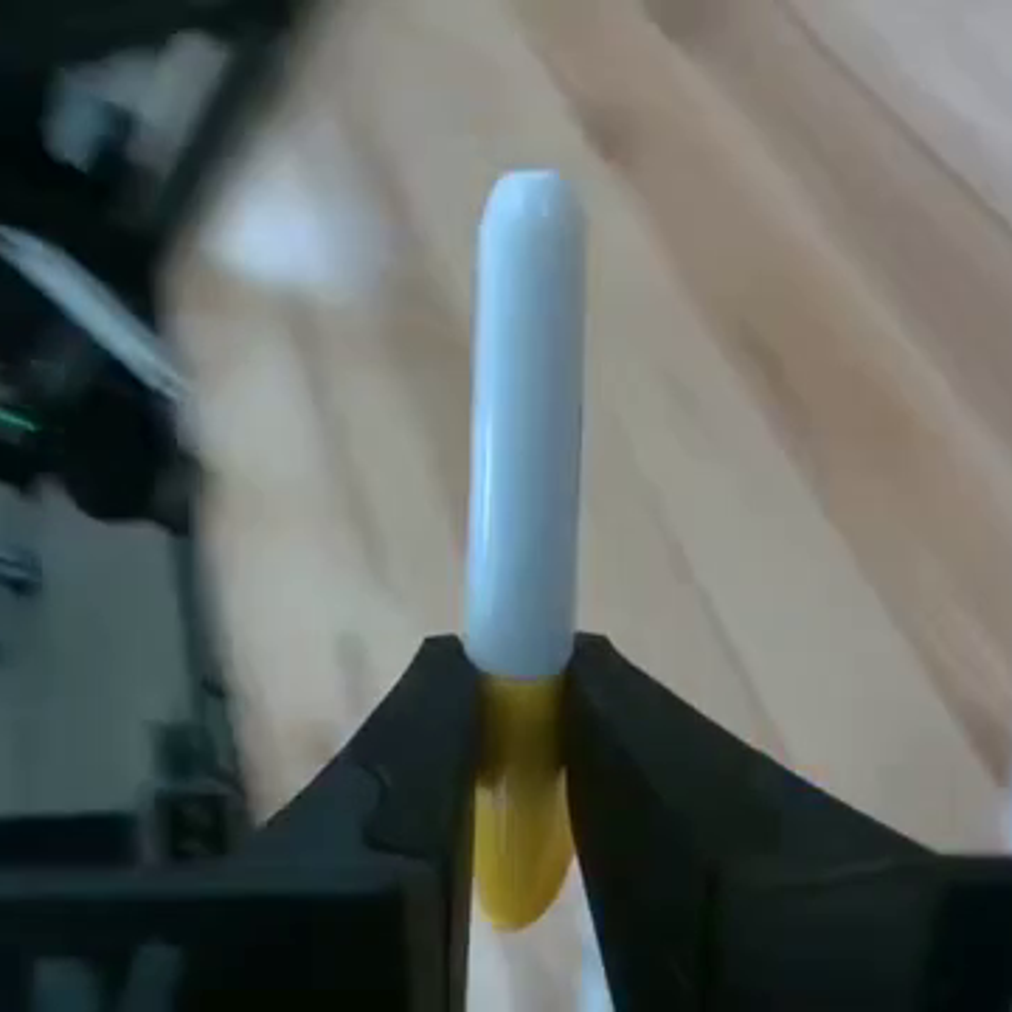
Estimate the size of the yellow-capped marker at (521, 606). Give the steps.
True span ≈ 8.0 cm
Edge pixels: (514, 929), (532, 173)
Span in the image = √((532 − 514)² + (929 − 173)²) = 756 px
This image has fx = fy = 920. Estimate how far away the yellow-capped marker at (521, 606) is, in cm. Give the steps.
Depth = focal length × true span ÷ span in the image = 920 × 8.0 ÷ 756 = 9.7 cm
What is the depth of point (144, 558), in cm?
268.8
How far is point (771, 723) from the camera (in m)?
0.250
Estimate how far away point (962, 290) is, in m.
0.230
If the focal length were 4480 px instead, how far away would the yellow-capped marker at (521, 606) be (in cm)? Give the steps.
Depth = focal length × true span ÷ span in the image = 4480 × 8.0 ÷ 756 = 47.4 cm
